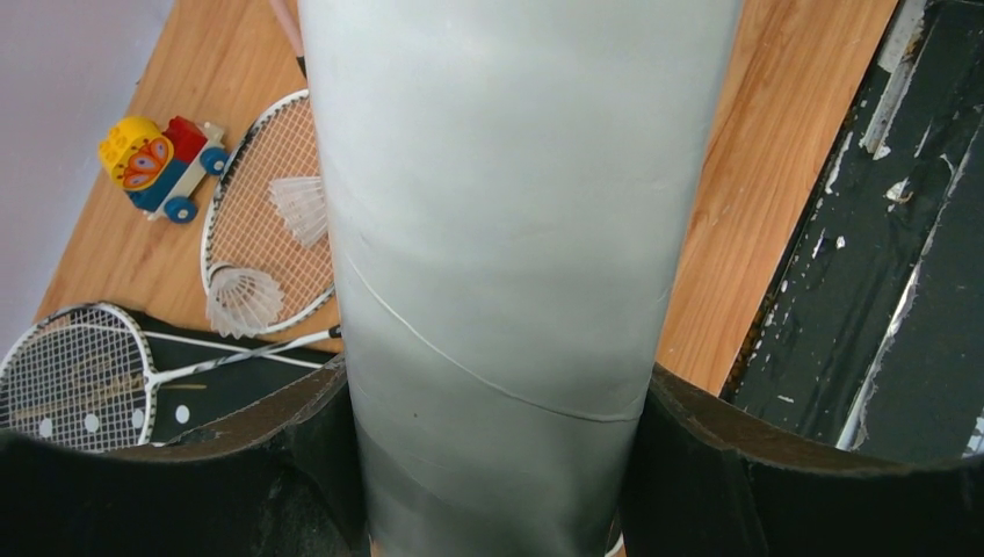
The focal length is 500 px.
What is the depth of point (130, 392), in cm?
49.2
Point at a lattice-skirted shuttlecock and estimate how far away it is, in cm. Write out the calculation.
Pixel: (244, 306)
Edge pixels: (240, 336), (248, 268)
Size in pixels = sqrt((248 - 240)^2 + (336 - 268)^2) = 68 px
Physical size: about 6.2 cm
Distance = focal length * physical size / size in pixels = 500 * 6.2 / 68 = 45.6 cm
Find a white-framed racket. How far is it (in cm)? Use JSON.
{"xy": [268, 277], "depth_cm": 44.4}
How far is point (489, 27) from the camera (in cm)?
5.8
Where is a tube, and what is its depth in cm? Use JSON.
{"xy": [514, 115], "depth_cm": 6.2}
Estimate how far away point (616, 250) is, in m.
0.071
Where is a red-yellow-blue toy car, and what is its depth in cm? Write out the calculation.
Pixel: (158, 163)
Edge pixels: (133, 203), (184, 119)
Size in pixels = sqrt((184 - 133)^2 + (203 - 119)^2) = 98 px
Physical size: about 9.7 cm
Distance = focal length * physical size / size in pixels = 500 * 9.7 / 98 = 49.5 cm
